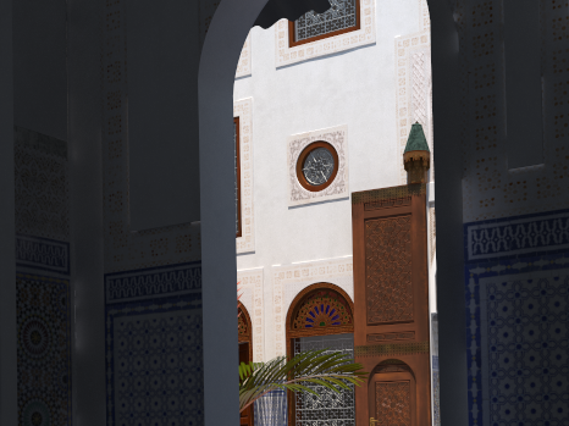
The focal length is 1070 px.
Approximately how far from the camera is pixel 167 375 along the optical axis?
2910 millimetres

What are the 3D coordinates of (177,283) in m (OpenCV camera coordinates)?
(-0.29, 0.19, 2.94)

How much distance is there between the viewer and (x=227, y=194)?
9.35 ft

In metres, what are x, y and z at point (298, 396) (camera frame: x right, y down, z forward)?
(0.11, 1.40, 8.14)

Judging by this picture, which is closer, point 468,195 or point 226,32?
point 468,195

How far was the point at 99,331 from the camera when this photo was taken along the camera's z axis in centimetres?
309

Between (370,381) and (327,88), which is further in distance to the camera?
(327,88)

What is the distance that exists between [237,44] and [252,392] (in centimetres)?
450

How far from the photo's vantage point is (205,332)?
2.69m

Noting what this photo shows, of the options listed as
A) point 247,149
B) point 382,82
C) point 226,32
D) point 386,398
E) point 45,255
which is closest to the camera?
point 226,32

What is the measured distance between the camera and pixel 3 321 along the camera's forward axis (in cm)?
289

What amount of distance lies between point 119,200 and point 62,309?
0.36m

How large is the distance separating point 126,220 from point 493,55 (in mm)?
1139

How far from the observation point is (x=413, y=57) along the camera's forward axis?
8.04 metres

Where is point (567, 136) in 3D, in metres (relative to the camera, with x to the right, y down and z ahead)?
(0.62, -0.16, 2.39)

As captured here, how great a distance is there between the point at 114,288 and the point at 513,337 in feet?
3.99

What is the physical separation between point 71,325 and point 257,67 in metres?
5.90

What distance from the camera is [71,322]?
3.15m

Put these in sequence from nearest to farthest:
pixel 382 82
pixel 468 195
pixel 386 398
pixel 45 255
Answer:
pixel 468 195
pixel 45 255
pixel 386 398
pixel 382 82

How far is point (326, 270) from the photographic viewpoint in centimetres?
815

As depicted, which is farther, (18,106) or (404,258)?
(404,258)

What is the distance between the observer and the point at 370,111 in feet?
26.8

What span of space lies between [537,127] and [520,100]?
0.25 ft
